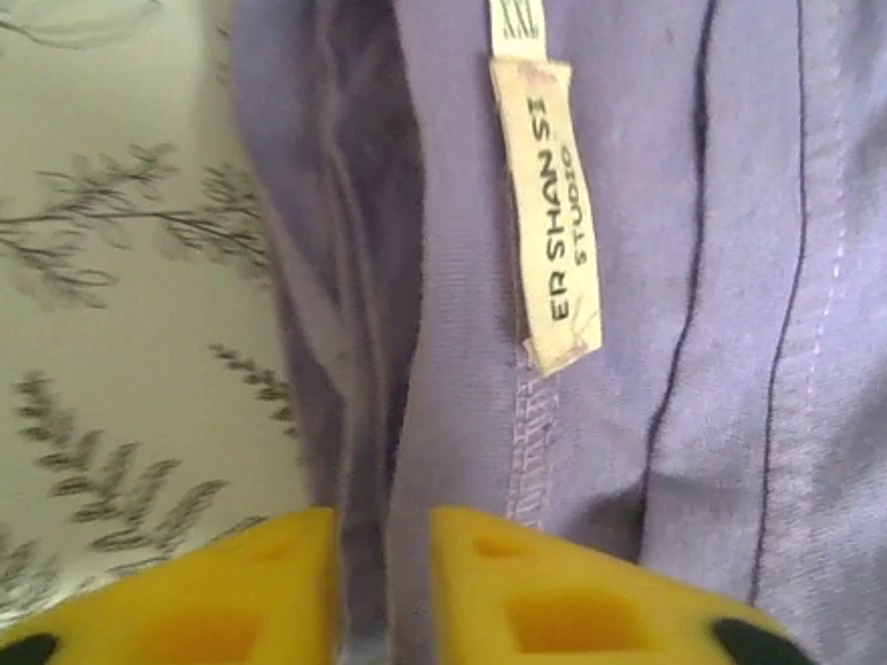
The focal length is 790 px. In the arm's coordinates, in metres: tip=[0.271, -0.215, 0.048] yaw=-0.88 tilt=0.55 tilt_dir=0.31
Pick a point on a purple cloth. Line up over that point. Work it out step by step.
Purple cloth: pixel (777, 17)
Spot straight below the gripper: (345, 489)
Error right in the picture ≈ 0.073 m
Error up in the picture ≈ 0.074 m
Picture right, in the arm's axes = (cos(yaw), sin(yaw)) = (cos(-0.88), sin(-0.88)) = (0.637, -0.771)
Picture up, in the arm's axes = (-sin(yaw), cos(yaw)) = (0.771, 0.637)
Move = error right · picture right + error up · picture up = 0.073 · (0.637, -0.771) + 0.074 · (0.771, 0.637) = (0.104, -0.009) m
Goal = tip + move = (0.271, -0.215) + (0.104, -0.009) = (0.375, -0.224) m
Distance to move = √(0.104² + (-0.009)²) = 0.104 m
Lined up before the move (within 0.02 m)? 0.104 ≥ 0.02, so no
